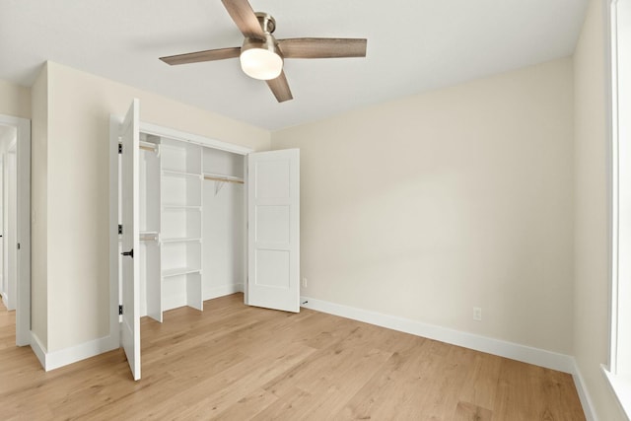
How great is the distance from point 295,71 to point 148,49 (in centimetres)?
115

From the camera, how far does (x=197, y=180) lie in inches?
156

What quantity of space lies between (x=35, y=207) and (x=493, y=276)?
422 cm

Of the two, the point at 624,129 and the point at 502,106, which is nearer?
the point at 624,129

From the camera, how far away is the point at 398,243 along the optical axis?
10.4 feet

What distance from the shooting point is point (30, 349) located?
108 inches

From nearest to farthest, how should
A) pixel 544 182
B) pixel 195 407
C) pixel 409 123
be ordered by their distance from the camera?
1. pixel 195 407
2. pixel 544 182
3. pixel 409 123

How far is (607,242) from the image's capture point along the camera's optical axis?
1.36 m

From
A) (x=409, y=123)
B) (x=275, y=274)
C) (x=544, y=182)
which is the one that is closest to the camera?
(x=544, y=182)

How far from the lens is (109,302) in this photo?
272cm

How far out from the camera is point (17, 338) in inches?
110

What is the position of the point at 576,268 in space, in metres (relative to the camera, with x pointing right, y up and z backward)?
(1.97, -0.44, -2.21)

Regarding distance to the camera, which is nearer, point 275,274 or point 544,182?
point 544,182

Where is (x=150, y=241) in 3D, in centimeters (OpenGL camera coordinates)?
(-203, -38, -359)

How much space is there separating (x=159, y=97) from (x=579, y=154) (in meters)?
3.80

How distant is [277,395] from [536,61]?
3277 millimetres

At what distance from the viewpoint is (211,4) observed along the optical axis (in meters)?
1.73

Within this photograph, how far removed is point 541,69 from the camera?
2420 mm

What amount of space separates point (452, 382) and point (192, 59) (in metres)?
2.96

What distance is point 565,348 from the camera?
232 cm

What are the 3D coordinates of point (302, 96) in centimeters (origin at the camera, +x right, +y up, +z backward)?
(-14, 122, -310)

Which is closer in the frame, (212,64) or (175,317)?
(212,64)

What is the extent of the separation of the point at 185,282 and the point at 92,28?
313 centimetres
